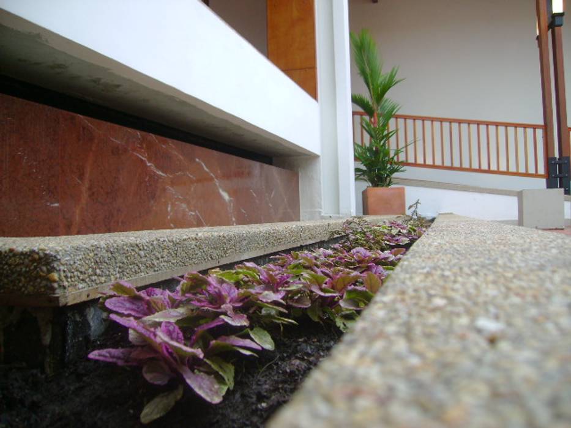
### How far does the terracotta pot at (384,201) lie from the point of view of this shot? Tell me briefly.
About 4.83 m.

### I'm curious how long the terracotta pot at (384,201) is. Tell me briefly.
Somewhere around 0.40 m.

